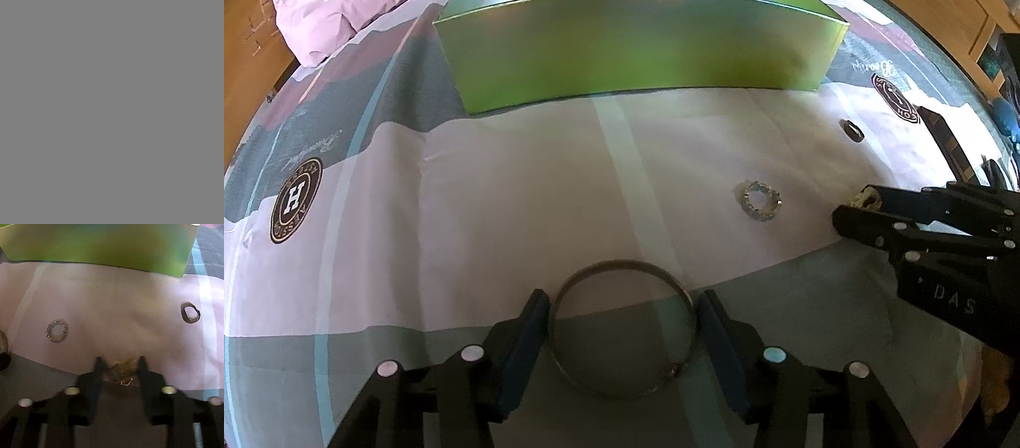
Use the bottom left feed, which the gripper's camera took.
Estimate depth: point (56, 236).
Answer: 14.4 cm
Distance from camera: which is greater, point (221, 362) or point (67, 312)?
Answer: point (67, 312)
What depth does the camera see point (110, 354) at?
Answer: 13.4 cm
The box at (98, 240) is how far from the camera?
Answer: 14.0 cm
